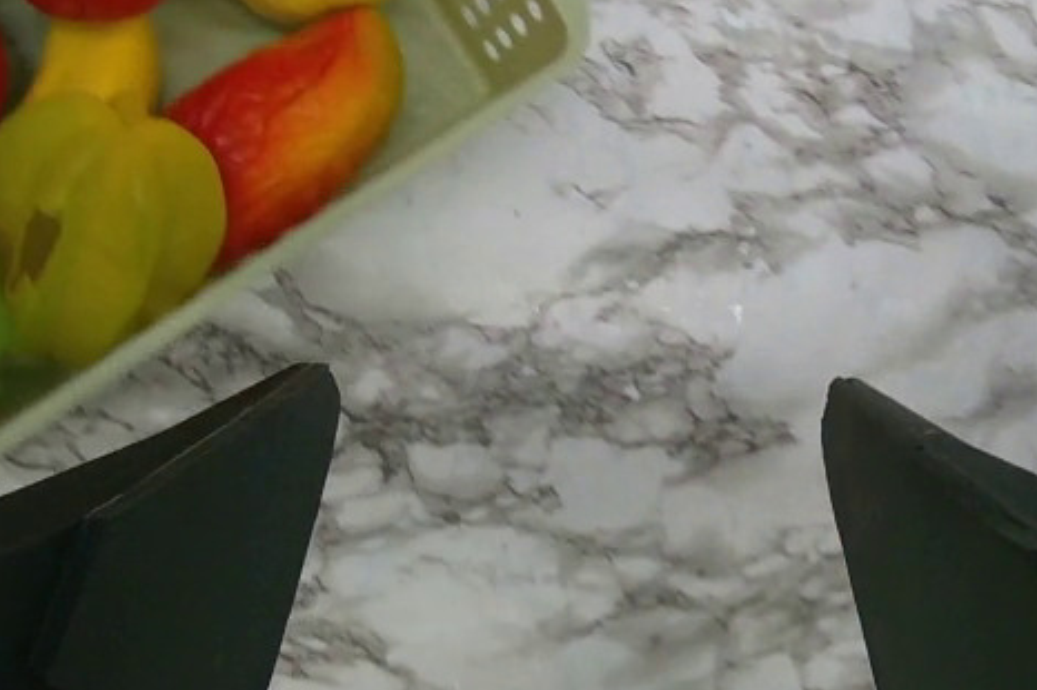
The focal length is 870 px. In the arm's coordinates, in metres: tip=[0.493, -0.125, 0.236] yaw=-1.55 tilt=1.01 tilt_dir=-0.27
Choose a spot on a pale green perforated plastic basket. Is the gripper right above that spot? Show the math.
Pale green perforated plastic basket: pixel (492, 14)
Where the gripper would land: (371, 373)
Offset right in the image ≈ 0.033 m
Offset up in the image ≈ 0.130 m
Image right, in the arm's axes = (cos(yaw), sin(yaw)) = (cos(-1.55), sin(-1.55)) = (0.021, -1.000)
Image up, in the arm's axes = (-sin(yaw), cos(yaw)) = (1.000, 0.021)
Move = offset right · image right + offset up · image up = 0.033 · (0.021, -1.000) + 0.130 · (1.000, 0.021) = (0.131, -0.030) m
New position = tip + move = (0.493, -0.125) + (0.131, -0.030) = (0.624, -0.155) m
Length of the move = √(0.131² + (-0.030)²) = 0.134 m
Lined up (within 0.02 m)? 0.134 ≥ 0.02, so no
